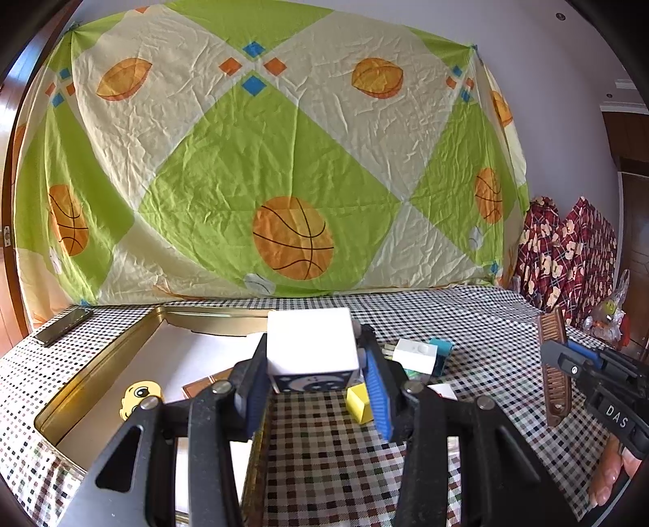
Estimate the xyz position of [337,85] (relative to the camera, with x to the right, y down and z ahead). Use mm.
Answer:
(42, -391, 394)

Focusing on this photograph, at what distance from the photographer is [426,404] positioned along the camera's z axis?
2.63 inches

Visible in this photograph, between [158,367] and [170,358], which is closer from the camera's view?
[158,367]

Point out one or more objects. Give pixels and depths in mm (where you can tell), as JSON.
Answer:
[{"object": "brown comb", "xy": [552, 337]}, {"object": "phone", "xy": [63, 326]}, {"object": "white cube box", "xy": [310, 343], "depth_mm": 101}, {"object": "gold tin", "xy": [211, 320], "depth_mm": 339}, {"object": "brown card", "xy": [203, 383]}]

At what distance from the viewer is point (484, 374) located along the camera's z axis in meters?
0.25

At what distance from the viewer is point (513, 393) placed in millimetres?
203

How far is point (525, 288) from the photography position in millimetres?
609

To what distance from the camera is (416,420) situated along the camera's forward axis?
0.203 ft

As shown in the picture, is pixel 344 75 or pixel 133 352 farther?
pixel 344 75

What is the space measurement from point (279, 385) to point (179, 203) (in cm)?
41.0

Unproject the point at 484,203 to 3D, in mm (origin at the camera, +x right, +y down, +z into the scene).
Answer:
(456, -202, 544)

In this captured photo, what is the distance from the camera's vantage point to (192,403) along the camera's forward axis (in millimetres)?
66

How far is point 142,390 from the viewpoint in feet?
0.55

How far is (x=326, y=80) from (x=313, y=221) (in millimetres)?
305

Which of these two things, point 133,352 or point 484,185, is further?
point 484,185

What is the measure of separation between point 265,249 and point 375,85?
430mm

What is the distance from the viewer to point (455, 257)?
560 mm

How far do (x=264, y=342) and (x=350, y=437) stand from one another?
14.8cm
